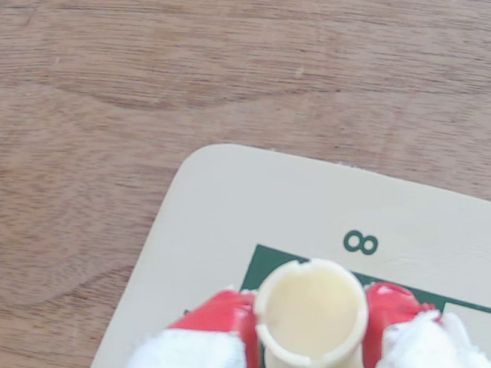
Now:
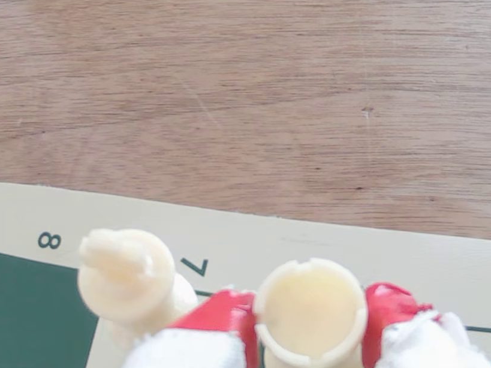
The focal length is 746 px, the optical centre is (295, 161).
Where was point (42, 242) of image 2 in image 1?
[350, 244]
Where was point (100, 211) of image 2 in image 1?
[429, 210]
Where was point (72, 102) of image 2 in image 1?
[375, 56]
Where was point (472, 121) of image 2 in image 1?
out of view
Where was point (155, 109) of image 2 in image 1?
[487, 83]
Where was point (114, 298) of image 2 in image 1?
out of view
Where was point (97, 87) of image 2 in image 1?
[407, 41]
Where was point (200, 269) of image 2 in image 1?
out of view
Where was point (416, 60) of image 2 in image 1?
out of view
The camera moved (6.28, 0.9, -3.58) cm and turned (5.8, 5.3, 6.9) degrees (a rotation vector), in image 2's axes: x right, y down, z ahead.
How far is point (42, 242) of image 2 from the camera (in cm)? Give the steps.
Same point in image 1: (350, 244)
Lens distortion: too large to triangulate
Depth by eye ≈ 17.4 cm
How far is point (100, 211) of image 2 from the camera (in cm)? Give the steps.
Same point in image 1: (429, 210)
Lens distortion: too large to triangulate
Depth by eye ≈ 17.8 cm
